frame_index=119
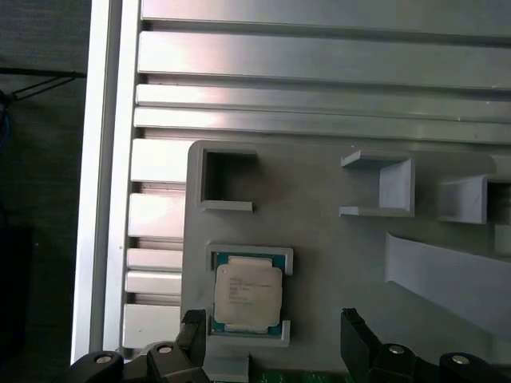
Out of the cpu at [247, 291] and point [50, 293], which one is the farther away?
Between the cpu at [247, 291] and point [50, 293], the greater distance from the camera belongs to point [50, 293].

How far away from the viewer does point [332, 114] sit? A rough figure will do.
Point [332, 114] is at a depth of 0.23m.

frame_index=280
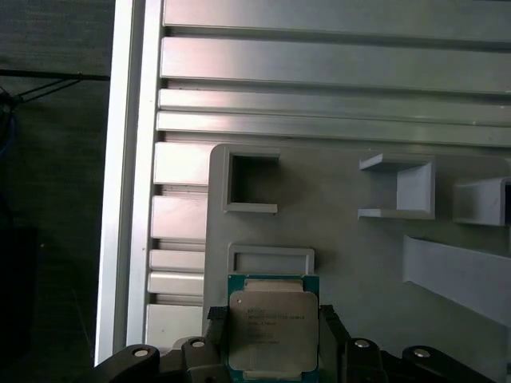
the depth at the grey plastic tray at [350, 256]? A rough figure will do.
In this image, the depth of the grey plastic tray at [350, 256] is roughly 0.22m.

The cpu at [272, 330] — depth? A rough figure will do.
From the viewpoint of this photo, the cpu at [272, 330] is 0.15m away.

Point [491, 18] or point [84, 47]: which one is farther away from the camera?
In this photo, of point [491, 18] and point [84, 47], the more distant one is point [84, 47].

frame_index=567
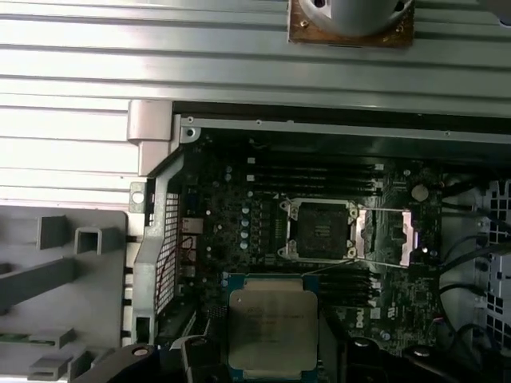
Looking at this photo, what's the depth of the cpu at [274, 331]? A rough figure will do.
The cpu at [274, 331] is at a depth of 0.15m.

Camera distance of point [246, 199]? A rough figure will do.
The camera depth at point [246, 199] is 0.38m.

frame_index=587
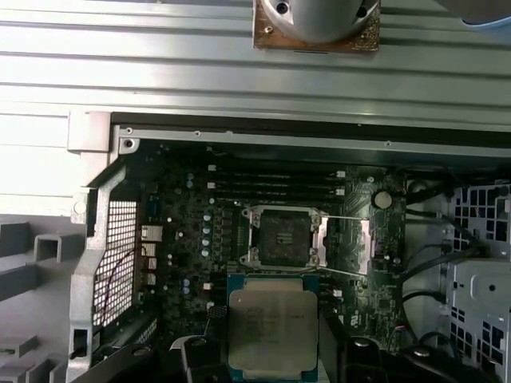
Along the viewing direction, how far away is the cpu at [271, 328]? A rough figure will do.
The cpu at [271, 328] has a depth from the camera of 0.15m.

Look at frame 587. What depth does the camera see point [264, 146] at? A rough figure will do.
The depth of point [264, 146] is 0.24m.

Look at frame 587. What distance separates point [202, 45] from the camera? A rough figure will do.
From the lens, point [202, 45] is about 0.40m away.

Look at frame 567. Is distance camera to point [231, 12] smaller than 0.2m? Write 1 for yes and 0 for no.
0

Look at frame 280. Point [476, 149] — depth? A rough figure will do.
Point [476, 149] is at a depth of 0.23m.

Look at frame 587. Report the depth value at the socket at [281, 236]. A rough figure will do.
Along the camera's viewing axis, the socket at [281, 236] is 0.37m out.

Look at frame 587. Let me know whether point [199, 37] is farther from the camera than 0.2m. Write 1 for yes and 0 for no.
1

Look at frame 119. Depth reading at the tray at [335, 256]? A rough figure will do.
The camera is separated from the tray at [335, 256] by 0.22m.

